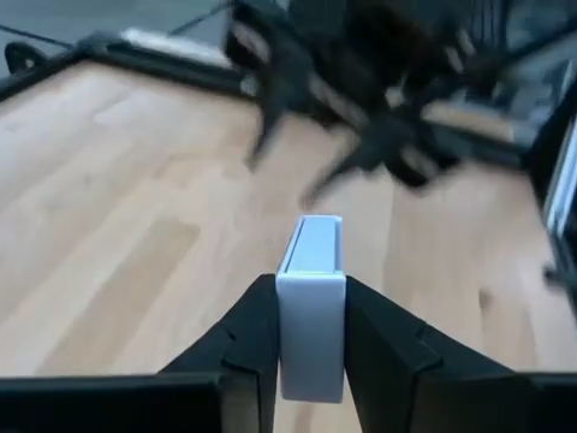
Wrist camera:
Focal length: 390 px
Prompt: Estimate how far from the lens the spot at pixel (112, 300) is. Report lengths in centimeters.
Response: 31.9

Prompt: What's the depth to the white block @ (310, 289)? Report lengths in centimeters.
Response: 9.0

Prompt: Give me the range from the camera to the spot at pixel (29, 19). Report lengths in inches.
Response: 115.7

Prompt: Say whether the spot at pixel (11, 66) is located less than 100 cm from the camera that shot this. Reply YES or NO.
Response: YES.

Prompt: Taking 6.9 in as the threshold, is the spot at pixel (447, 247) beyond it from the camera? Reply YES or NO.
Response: YES.

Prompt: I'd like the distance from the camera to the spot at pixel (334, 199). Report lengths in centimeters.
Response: 46.9

